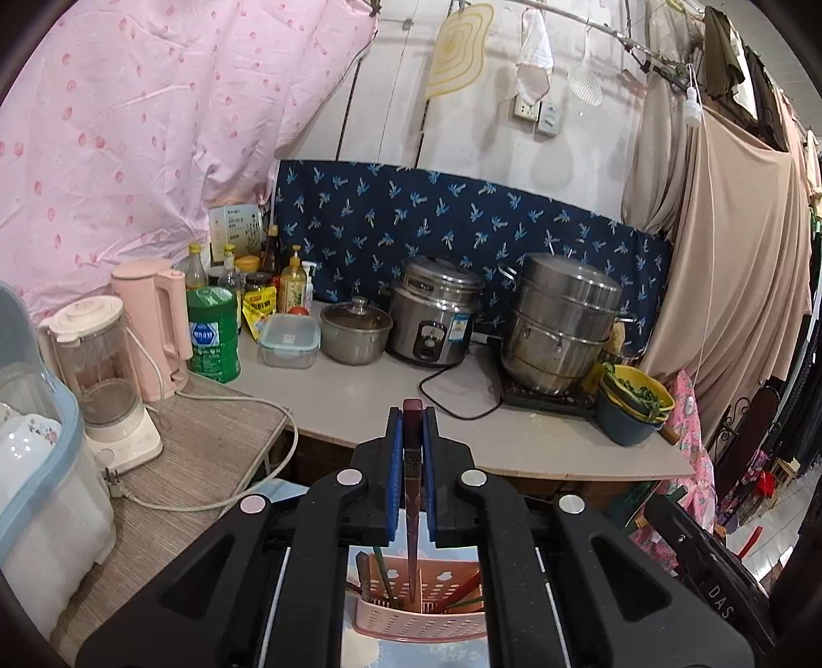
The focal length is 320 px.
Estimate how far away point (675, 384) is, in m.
0.85
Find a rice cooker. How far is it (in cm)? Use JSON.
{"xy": [435, 298], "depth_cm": 76.5}
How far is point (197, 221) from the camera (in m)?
0.67
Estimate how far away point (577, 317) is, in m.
0.64
